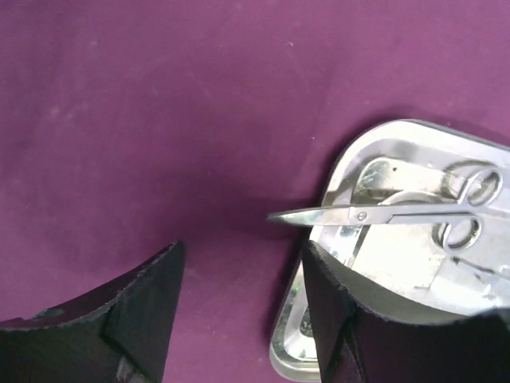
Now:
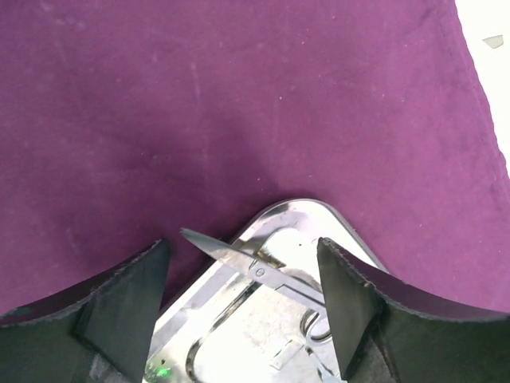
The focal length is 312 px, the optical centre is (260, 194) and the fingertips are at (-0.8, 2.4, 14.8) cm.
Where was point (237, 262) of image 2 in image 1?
[334, 218]
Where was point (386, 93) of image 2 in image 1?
out of view
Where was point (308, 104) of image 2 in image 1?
[324, 28]
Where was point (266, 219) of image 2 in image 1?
[344, 165]
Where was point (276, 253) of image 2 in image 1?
[374, 185]
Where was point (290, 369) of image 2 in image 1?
[440, 283]
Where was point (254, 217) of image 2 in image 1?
[331, 170]
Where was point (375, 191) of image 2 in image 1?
[458, 69]
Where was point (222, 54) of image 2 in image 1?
[209, 43]
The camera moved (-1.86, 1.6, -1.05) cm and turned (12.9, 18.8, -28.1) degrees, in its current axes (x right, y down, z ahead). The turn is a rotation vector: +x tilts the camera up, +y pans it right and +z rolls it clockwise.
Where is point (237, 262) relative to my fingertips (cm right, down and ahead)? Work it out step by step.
Match in image 1: (334, 218)
Lens distortion: small
Without the rotation = (334, 218) rotated by (-12.9, -18.8, 28.1) degrees = (197, 297)
Shift in x = 197 - 237 = -40 px
Pixels from centre = 197 - 260 = -63 px
Depth = (focal length · move right - pixels from centre · move ahead) / shift = (312 · (-1.86) - (-63) · (-1.05)) / (-40) = (-580.32 - 66.15) / (-40) = -646.47 / (-40) = 16.2 cm
Right of the camera = (x - centre x) · depth / focal length = (237 - 260) · 16.2 / 312 = -1.2 cm
Down from the camera = (y - centre y) · depth / focal length = (262 - 194) · 16.2 / 312 = 3.5 cm
From the fingertips = (right, down, depth) - fingertips = (-1.2, 3.5, 16.2) - (-0.8, 2.4, 14.8) = (-0.4, 1.1, 1.4) cm
Would closing now pinch that exact spot? maybe
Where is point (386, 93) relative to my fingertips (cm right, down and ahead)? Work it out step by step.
Match in image 1: out of view, so can't triangulate
Depth ≈ 16.4 cm
Right of the camera = (x - centre x) · depth / focal length = (386 - 260) · 16.4 / 312 = 6.6 cm
Down from the camera = (y - centre y) · depth / focal length = (93 - 194) · 16.4 / 312 = -5.3 cm
From the fingertips = (right, down, depth) - fingertips = (6.6, -5.3, 16.4) - (-0.8, 2.4, 14.8) = (7.4, -7.7, 1.6) cm
Would closing now pinch that exact spot? no
